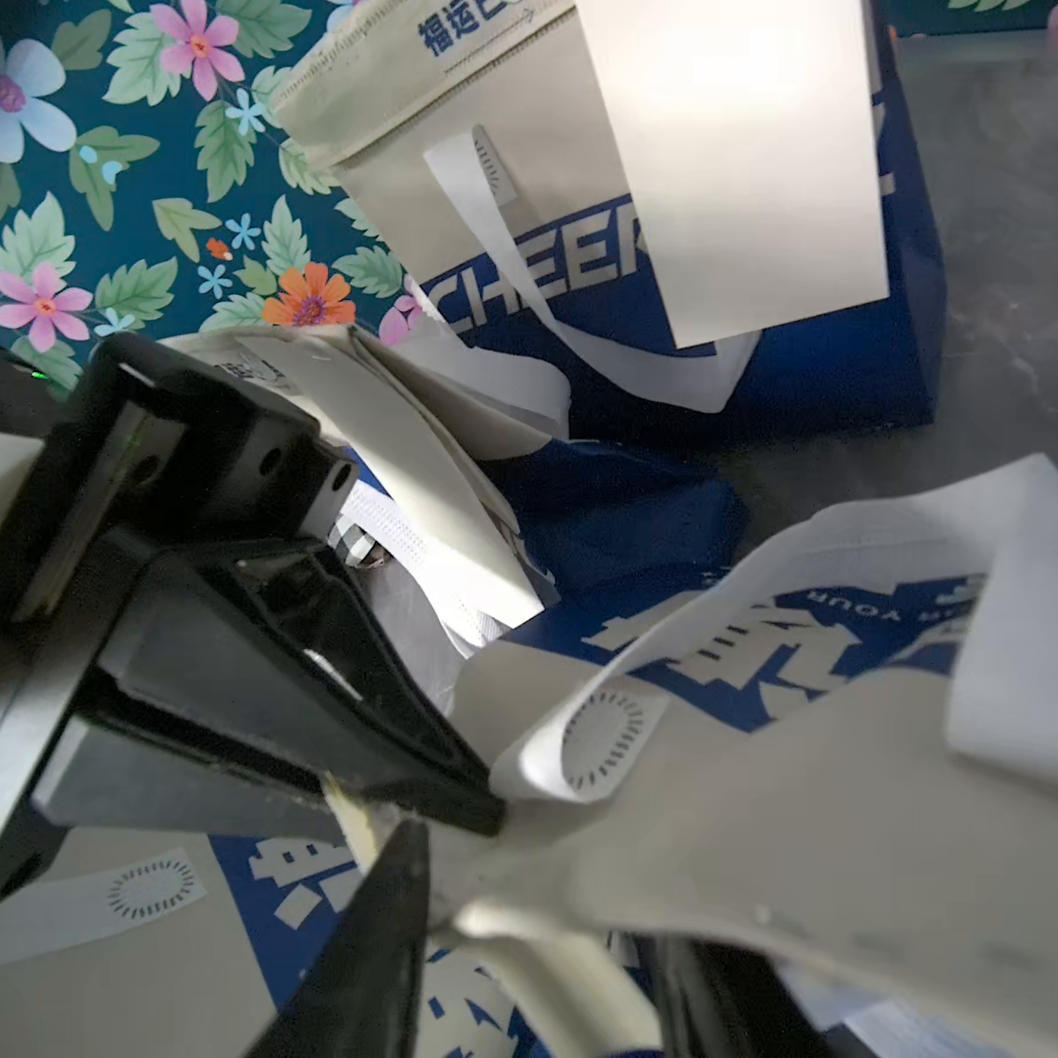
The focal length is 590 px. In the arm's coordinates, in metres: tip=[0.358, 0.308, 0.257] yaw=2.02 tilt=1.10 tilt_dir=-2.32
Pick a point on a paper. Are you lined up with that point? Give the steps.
Paper: pixel (733, 90)
Going straight down, the gripper lands at: (831, 871)
Gap right in the image ≈ 0.056 m, ignoring height (the point only appears left of the landing spot because of the viewpoint)
Gap up in the image ≈ 0.177 m
Image right, in the arm's axes = (cos(yaw), sin(yaw)) = (cos(2.02), sin(2.02)) = (-0.434, 0.901)
Image up, in the arm's axes = (-sin(yaw), cos(yaw)) = (-0.901, -0.434)
Move = gap right × image right + gap up × image up = 0.056 × (-0.434, 0.901) + 0.177 × (-0.901, -0.434) = (-0.184, -0.026) m
Target = tip + move = (0.358, 0.308) + (-0.184, -0.026) = (0.174, 0.282) m
Distance to move = √((-0.184)² + (-0.026)²) = 0.186 m
Lined up (within 0.02 m)? 0.186 ≥ 0.02, so no
